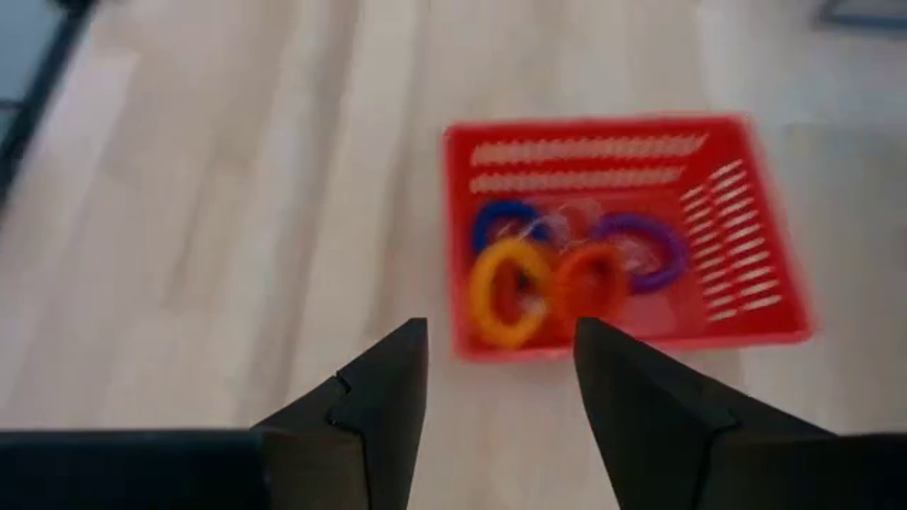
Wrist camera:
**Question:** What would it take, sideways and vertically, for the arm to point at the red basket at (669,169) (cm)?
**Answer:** 10.8 right and 1.2 up

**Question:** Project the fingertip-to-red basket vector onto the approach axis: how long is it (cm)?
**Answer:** 16.0

